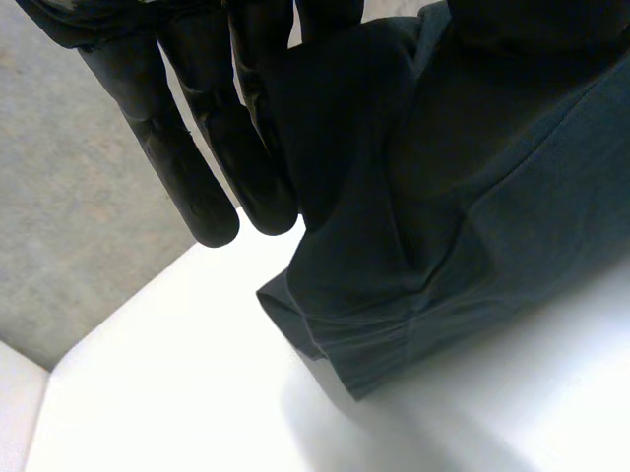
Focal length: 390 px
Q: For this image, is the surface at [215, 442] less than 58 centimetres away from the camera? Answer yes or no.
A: Yes
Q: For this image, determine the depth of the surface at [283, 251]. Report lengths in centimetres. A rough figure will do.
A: Approx. 52 centimetres
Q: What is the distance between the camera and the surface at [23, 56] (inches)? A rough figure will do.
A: Approx. 22 inches
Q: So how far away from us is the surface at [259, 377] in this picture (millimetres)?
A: Approx. 356 millimetres
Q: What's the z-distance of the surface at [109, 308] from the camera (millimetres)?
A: Approx. 709 millimetres
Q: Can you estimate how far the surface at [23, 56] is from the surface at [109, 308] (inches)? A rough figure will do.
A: Approx. 17 inches
